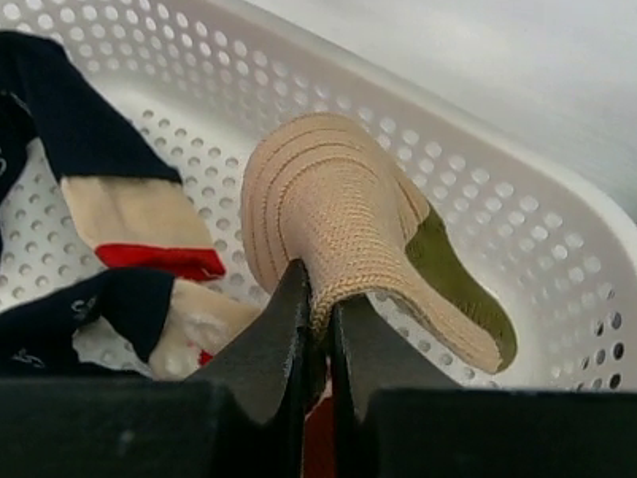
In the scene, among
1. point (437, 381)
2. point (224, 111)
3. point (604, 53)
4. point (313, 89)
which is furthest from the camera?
point (604, 53)

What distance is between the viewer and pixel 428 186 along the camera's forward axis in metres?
0.289

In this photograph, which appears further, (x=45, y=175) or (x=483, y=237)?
(x=45, y=175)

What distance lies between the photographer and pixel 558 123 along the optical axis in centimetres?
34.7

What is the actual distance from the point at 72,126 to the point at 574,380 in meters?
0.250

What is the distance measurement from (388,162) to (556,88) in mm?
234

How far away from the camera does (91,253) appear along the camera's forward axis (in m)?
0.321

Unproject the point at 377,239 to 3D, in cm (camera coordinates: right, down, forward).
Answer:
(1.2, 0.0, 13.1)

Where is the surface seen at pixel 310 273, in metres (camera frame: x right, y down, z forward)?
(-0.002, 0.007, 0.130)

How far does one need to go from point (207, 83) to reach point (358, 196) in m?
0.210

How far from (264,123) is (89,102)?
0.282 feet

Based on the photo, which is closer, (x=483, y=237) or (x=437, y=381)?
(x=437, y=381)

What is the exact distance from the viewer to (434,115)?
9.92 inches

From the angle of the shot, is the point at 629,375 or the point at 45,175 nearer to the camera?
the point at 629,375

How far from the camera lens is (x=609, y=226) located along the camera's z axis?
0.762ft

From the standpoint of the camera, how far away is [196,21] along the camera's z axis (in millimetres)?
294

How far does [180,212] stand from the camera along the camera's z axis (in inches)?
12.36

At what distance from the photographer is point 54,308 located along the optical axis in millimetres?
241

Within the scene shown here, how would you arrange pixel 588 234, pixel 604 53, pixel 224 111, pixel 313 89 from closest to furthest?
pixel 588 234 < pixel 313 89 < pixel 224 111 < pixel 604 53

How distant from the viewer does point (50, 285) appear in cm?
31.6

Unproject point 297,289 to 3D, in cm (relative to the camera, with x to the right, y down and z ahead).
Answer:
(-0.4, 1.0, 12.3)

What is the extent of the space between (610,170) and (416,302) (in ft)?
0.832

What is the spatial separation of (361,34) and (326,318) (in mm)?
298
